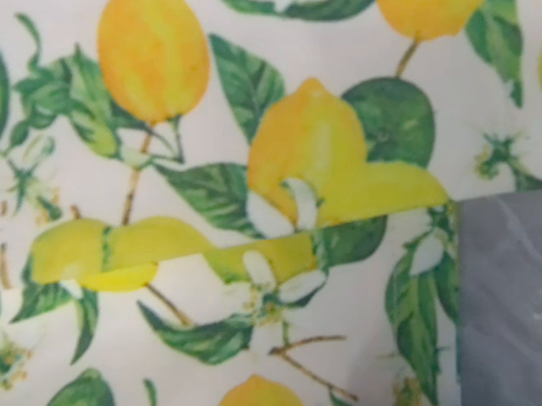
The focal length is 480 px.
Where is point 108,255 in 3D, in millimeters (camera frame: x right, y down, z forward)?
(-31, 9, 112)

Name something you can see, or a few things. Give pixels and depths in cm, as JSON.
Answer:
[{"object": "cloth", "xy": [143, 120], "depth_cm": 10.6}]

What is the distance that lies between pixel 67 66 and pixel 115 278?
0.04 metres

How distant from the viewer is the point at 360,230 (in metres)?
0.10

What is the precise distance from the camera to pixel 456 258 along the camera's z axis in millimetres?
95

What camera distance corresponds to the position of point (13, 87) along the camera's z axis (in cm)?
11.2

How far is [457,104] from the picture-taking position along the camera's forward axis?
90 millimetres

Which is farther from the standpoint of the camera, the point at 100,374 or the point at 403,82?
the point at 100,374

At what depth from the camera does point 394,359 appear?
100mm

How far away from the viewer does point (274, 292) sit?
4.13 inches

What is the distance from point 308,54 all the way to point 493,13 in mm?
38

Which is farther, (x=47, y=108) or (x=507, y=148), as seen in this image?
(x=47, y=108)

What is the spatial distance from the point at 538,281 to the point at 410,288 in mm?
27

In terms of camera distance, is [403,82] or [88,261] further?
[88,261]

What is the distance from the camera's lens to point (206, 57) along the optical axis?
0.10 metres

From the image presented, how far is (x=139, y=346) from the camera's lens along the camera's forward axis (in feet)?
0.37

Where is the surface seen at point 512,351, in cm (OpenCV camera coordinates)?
(5.2, 3.0, 9.6)
